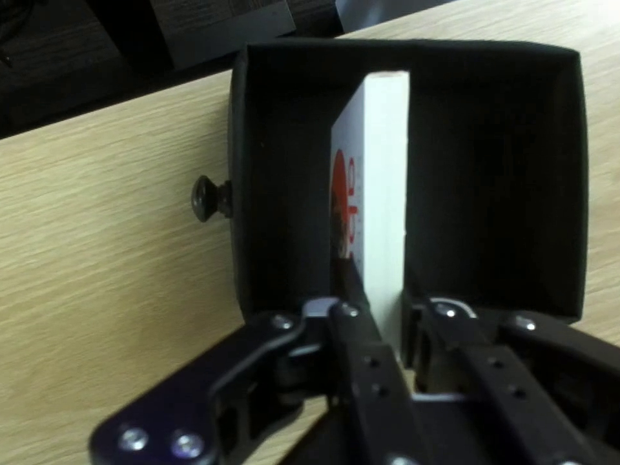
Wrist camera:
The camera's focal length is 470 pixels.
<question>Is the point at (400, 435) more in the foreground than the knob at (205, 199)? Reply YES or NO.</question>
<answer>YES</answer>
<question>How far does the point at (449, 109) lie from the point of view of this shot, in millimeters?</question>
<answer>~288 millimeters</answer>
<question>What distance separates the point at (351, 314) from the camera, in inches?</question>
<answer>~5.0 inches</answer>
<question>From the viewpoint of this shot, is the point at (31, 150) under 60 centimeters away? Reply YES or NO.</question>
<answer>YES</answer>
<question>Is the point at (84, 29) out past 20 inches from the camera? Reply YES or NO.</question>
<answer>YES</answer>
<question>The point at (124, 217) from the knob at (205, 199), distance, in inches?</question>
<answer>~2.6 inches</answer>
